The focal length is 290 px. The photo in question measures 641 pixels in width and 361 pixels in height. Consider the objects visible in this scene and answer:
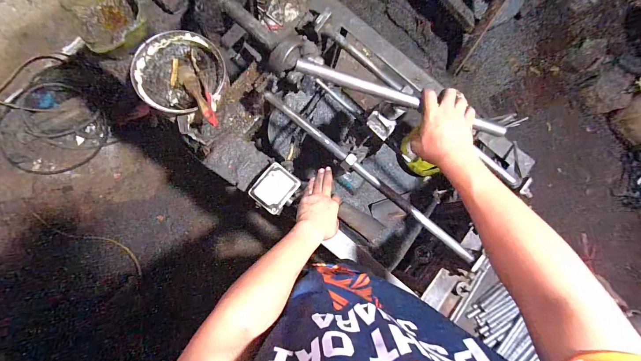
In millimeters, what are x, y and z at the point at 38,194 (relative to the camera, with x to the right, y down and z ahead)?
(-1186, 58, 1205)

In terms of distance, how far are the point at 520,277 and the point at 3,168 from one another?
1734 millimetres

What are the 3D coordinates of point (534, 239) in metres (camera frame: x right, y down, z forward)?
(0.242, 0.067, 0.325)

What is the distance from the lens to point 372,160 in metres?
1.093

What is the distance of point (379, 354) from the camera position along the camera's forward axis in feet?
0.886

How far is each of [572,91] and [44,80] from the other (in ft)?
8.667

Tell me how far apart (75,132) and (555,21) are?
8.381ft

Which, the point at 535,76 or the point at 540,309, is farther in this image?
the point at 535,76

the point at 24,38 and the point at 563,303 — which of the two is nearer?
the point at 563,303

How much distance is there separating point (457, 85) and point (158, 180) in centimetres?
153.1

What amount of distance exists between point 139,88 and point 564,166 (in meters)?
2.127

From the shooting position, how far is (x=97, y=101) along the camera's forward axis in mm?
1231

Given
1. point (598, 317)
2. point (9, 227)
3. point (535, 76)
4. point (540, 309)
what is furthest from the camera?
point (535, 76)

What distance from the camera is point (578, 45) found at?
1.635m

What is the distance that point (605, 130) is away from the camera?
156.2 cm

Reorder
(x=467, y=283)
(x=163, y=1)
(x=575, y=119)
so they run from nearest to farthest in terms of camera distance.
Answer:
(x=163, y=1) < (x=467, y=283) < (x=575, y=119)

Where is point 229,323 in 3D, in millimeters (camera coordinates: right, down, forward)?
(-104, 165, 331)

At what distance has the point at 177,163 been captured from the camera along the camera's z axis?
1.301m

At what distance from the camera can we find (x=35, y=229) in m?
1.209

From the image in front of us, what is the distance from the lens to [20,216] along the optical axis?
3.948ft

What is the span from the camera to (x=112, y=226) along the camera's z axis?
1.294 meters

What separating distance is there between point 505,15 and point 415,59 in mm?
421

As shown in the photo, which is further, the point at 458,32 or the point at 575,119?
the point at 575,119
